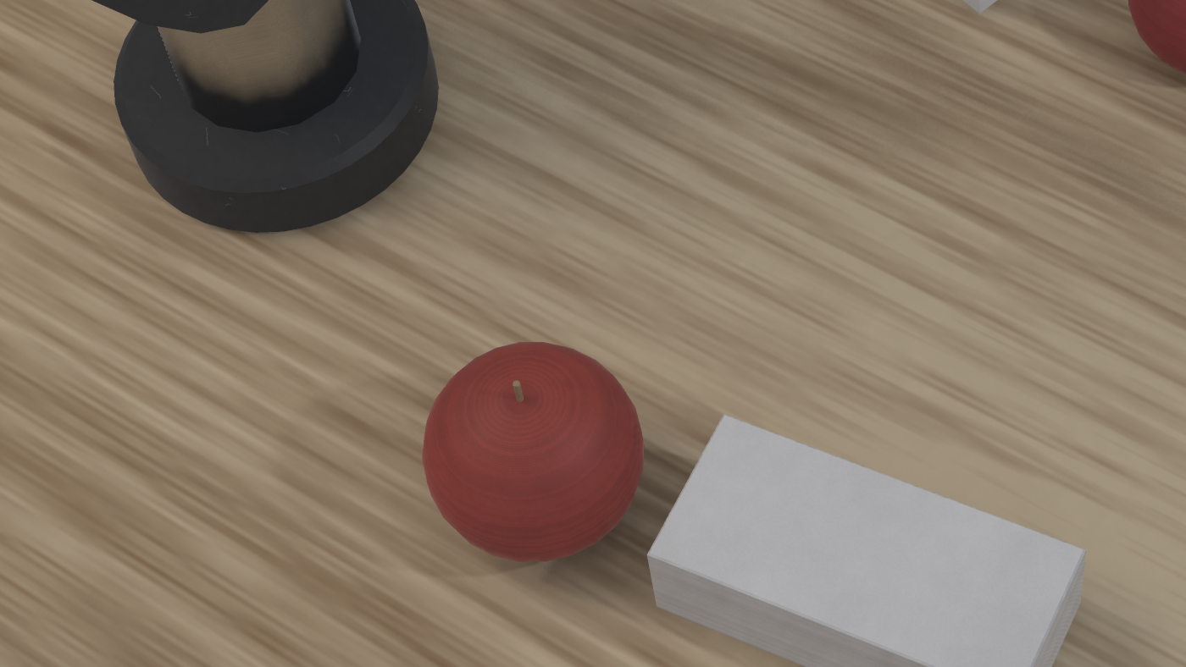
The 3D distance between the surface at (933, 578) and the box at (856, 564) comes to 1.1 inches.
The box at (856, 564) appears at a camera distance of 35.7 inches.
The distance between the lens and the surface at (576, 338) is 40.1 inches.
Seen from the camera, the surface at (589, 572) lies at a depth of 37.9 inches.
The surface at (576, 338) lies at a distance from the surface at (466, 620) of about 4.9 inches.
